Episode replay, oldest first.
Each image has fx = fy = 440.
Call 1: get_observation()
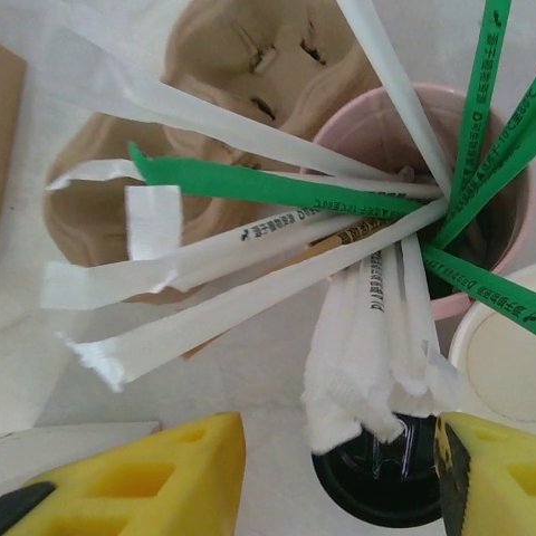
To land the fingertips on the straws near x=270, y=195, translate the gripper 2.4 centimeters left, 2.6 centimeters up and 8.6 centimeters forward.
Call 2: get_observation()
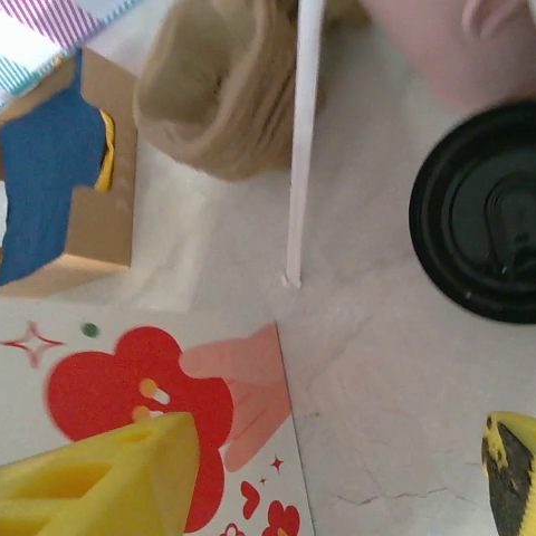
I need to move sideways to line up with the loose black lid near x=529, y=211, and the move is 8.3 centimeters right.
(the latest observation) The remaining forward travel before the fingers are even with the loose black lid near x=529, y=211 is 11.2 centimeters.
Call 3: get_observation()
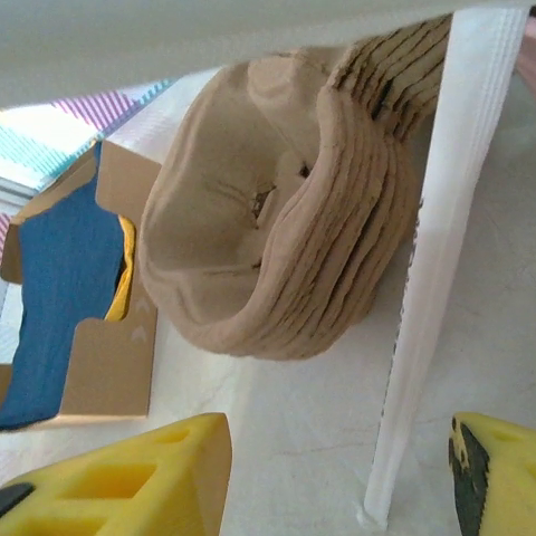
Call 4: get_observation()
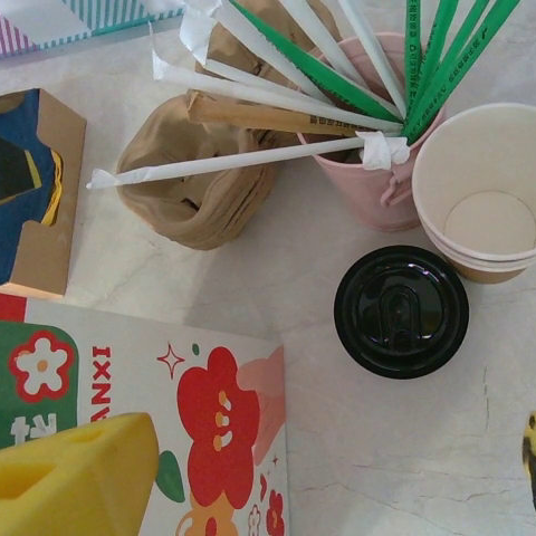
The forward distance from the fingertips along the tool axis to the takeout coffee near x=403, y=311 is 19.9 centimeters.
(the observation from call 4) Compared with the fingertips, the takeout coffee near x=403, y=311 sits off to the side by 4.8 centimeters right.
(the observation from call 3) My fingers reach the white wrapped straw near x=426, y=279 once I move 1.9 centimeters right, 2.8 centimeters up and 1.7 centimeters forward.
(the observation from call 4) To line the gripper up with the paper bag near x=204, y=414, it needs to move 7.1 centimeters left.
